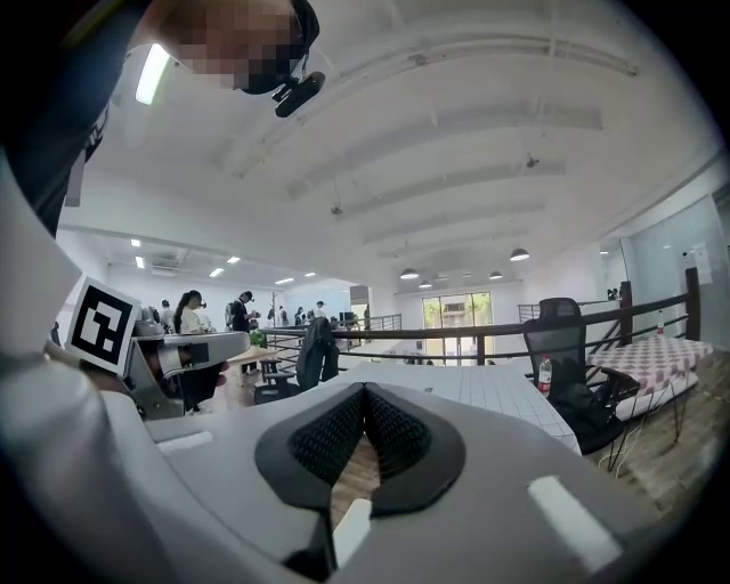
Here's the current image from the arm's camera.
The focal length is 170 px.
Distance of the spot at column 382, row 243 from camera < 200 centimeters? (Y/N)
N.

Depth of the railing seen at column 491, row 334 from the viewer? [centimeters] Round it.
Roughly 107 centimeters.

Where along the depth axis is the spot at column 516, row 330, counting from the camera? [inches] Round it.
Roughly 38 inches.

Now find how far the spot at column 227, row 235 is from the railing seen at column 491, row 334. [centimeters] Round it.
Roughly 325 centimeters.

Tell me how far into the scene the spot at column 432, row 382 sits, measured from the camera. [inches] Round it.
Roughly 35 inches.

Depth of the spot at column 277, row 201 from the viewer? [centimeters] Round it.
Roughly 276 centimeters.

